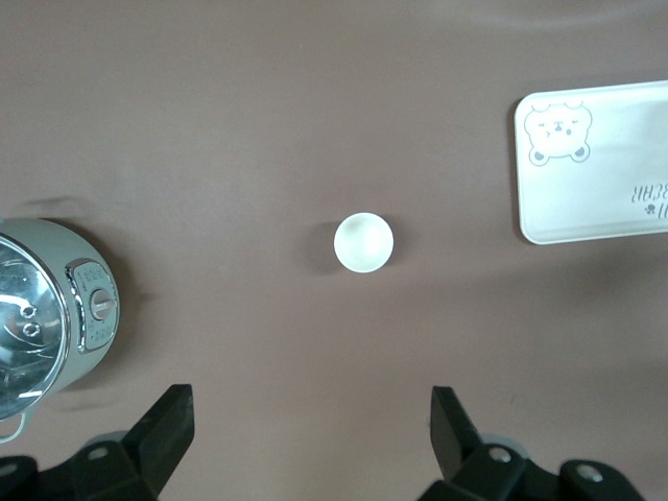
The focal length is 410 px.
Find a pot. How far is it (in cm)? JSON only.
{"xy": [42, 313], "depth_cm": 51.4}
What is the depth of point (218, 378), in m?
0.623
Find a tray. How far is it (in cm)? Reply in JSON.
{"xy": [594, 177], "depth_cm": 60.7}
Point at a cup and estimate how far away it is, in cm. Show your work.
Location: (364, 241)
Endpoints: (333, 243), (394, 243)
Span in pixels = 394 - 333 = 61 px
Physical span ≈ 8.0 cm
Distance = focal length * physical span / span in pixels = 410 * 8.0 / 61 = 53.8 cm
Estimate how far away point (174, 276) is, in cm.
60.6
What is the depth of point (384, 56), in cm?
58.3
